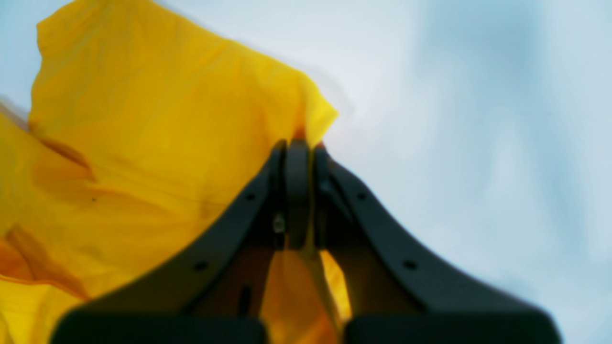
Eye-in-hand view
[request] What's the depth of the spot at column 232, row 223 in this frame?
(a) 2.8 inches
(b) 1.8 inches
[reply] (a) 2.8 inches
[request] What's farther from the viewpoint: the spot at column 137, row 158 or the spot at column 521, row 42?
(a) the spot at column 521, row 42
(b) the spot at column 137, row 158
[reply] (b) the spot at column 137, row 158
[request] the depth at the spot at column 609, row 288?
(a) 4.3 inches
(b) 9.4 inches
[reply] (a) 4.3 inches
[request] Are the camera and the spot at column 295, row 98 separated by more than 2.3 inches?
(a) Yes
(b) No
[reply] (a) Yes
